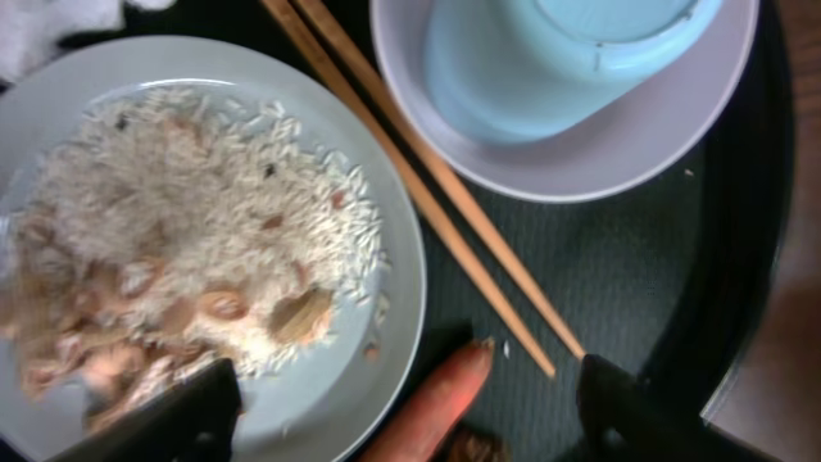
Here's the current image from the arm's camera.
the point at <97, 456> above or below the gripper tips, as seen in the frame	below
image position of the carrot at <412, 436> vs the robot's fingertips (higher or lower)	lower
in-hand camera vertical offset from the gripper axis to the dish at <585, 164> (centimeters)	2.9 up
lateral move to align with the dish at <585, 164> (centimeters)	6.2 right
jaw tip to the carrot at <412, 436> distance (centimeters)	9.8
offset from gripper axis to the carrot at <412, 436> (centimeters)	0.1 right, 8.4 down
